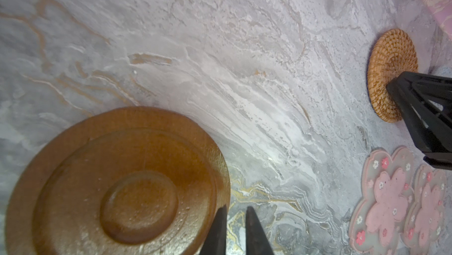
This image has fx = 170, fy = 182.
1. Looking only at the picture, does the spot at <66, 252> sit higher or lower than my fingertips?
The spot at <66, 252> is lower in the picture.
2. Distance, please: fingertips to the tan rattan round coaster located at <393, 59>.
About 0.253 meters straight-line.
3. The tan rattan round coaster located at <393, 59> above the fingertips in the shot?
Yes.
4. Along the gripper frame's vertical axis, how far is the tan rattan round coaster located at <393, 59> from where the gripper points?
Shift 0.057 meters up.
